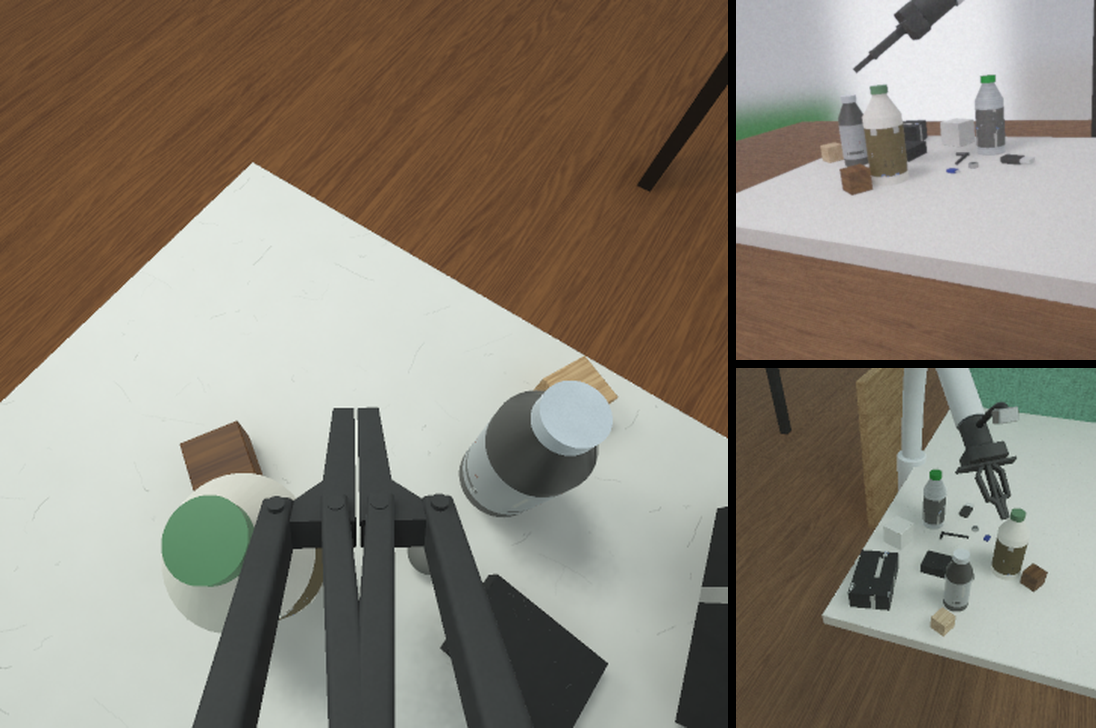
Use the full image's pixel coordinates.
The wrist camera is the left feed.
the block at (219, 454) lateral side relative to the gripper	left
remaining stroke from the jaw tips to the box at (543, 657) (centimeters)	1.5
fingertips to the block at (219, 454) along approach axis (centimeters)	10.2
the box at (543, 657) offset from gripper (L/R) (centimeters; positive means right)	+10.3
